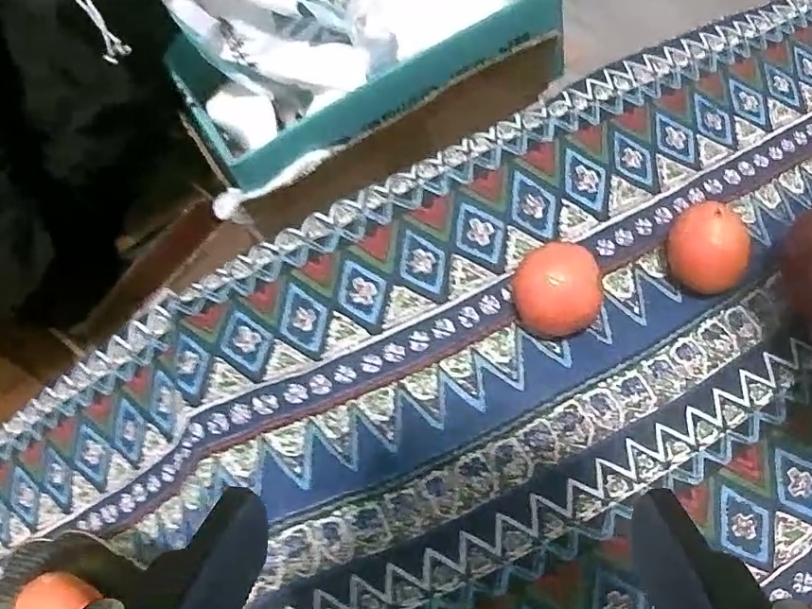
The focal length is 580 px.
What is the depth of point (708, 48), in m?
0.340
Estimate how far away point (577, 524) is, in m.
0.250
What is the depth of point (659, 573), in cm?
9.5
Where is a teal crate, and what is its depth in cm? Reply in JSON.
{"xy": [536, 15], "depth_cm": 46.5}
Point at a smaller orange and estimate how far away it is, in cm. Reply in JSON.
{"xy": [556, 285], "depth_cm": 26.4}
